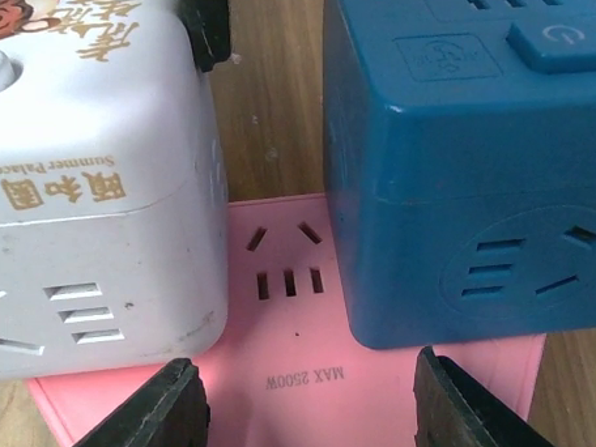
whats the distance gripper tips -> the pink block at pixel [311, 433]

8mm

